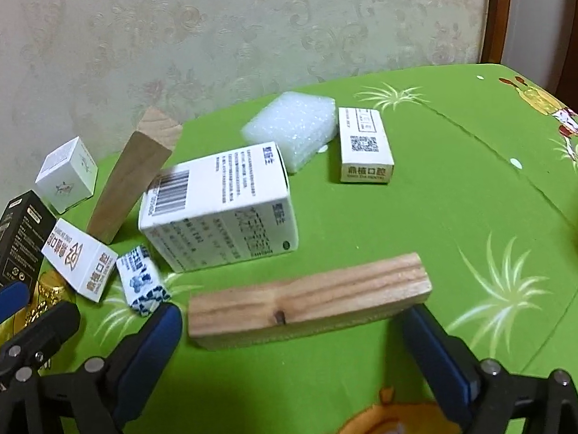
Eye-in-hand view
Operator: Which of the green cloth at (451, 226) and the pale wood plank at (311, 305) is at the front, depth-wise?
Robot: The pale wood plank is closest.
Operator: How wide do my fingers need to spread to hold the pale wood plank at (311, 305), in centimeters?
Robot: I'd say 2.3 cm.
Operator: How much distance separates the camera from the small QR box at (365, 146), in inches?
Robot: About 6.5 in from the camera.
